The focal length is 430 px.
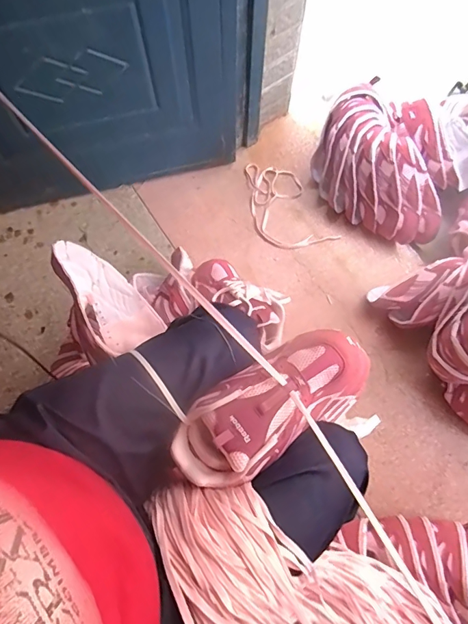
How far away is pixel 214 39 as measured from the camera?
81.4 cm

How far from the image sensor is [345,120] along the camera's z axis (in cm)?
104.4

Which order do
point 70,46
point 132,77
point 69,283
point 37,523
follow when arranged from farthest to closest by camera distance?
1. point 132,77
2. point 70,46
3. point 69,283
4. point 37,523

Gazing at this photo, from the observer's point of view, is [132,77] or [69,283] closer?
[69,283]

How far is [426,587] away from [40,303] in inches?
38.41

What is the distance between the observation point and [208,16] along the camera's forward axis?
77.6 cm

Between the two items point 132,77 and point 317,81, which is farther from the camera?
point 317,81

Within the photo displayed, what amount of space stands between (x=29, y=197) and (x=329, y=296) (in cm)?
78.6

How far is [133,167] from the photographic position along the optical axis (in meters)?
1.04

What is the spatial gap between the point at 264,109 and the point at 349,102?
238mm

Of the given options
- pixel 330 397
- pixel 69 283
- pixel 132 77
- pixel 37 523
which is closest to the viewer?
pixel 37 523

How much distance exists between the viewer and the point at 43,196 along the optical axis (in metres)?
1.07

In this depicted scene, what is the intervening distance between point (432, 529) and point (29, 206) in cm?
115.6

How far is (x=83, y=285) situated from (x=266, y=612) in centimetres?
52.0

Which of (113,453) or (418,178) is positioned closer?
(113,453)

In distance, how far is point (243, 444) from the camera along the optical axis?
46.7 centimetres

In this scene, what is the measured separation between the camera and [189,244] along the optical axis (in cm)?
107.4

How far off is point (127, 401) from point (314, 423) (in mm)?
228

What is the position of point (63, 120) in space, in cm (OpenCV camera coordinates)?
(-34.9, -39.3, 87.1)

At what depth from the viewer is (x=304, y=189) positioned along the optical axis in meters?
1.15

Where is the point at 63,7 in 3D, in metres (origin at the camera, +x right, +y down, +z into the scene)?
(-0.279, -0.497, 0.696)

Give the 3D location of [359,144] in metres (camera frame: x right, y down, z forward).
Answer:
(0.302, -0.402, 1.025)

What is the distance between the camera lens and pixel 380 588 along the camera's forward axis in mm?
695
